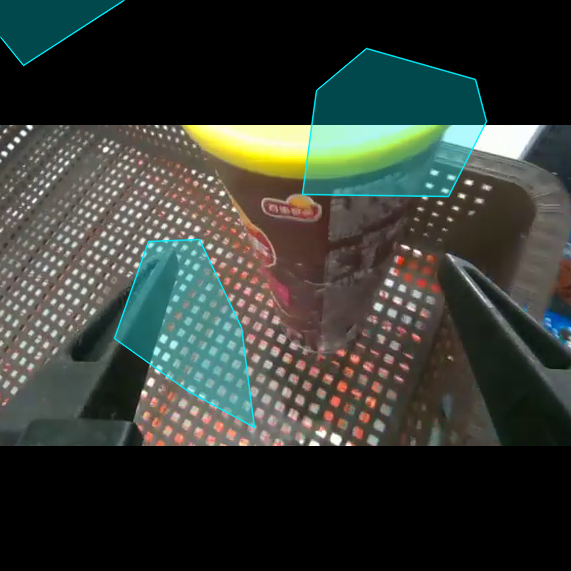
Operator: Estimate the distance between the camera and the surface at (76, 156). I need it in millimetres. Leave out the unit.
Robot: 359
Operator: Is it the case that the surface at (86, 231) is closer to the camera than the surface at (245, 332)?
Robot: no
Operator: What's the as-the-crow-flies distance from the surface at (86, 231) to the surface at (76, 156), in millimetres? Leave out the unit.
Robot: 96
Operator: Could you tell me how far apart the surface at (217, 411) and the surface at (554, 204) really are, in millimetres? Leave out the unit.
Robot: 265
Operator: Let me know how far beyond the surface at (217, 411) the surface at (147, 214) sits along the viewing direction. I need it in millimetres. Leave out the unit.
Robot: 60
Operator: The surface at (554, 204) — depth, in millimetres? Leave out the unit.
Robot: 197
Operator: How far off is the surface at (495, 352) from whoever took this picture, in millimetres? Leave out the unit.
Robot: 92
